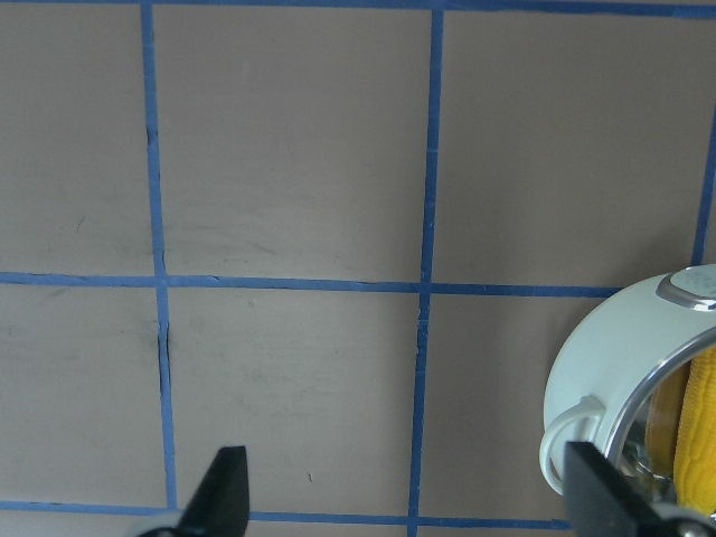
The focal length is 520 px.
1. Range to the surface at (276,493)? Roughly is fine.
51 centimetres
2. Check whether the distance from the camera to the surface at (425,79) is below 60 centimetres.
yes
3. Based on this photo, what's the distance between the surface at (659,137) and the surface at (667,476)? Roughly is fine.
29 centimetres
